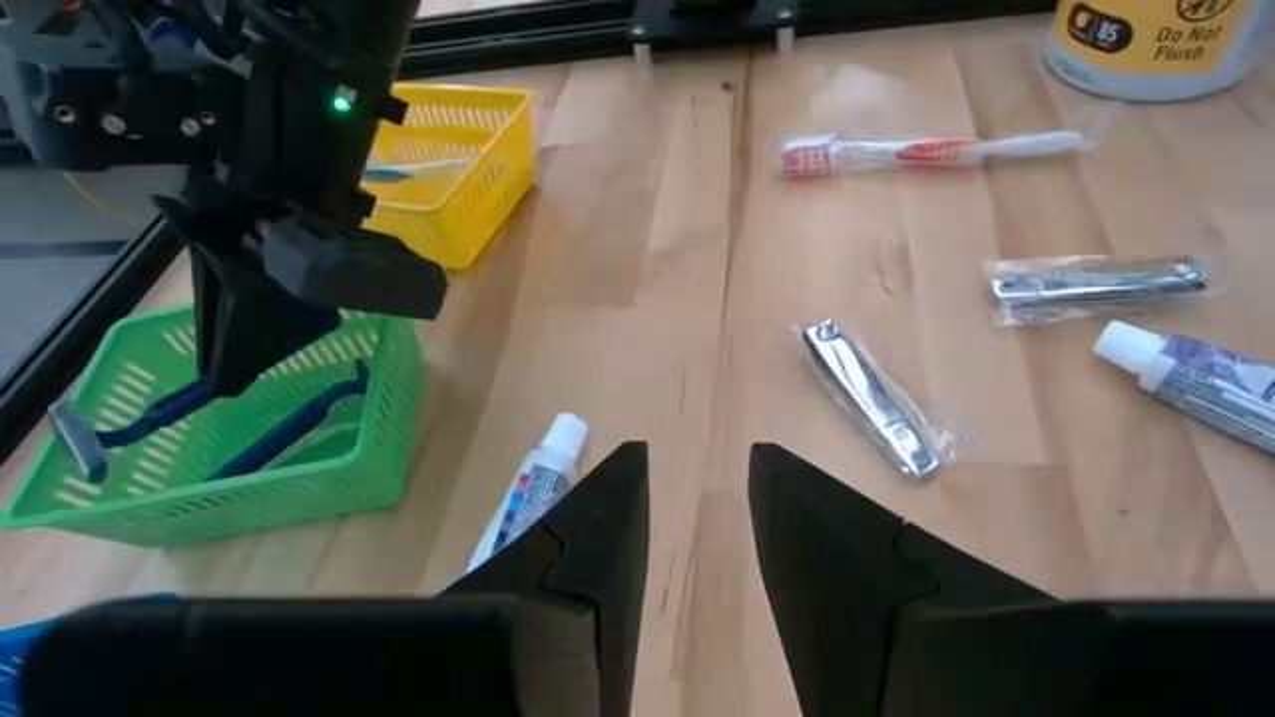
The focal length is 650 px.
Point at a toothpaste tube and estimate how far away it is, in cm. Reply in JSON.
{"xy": [1210, 381], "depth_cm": 23.5}
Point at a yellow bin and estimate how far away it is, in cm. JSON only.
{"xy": [435, 152], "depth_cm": 43.0}
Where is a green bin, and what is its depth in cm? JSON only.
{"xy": [156, 506], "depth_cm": 24.9}
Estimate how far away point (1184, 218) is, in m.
0.31
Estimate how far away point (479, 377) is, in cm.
32.7
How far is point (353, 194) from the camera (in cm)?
25.0
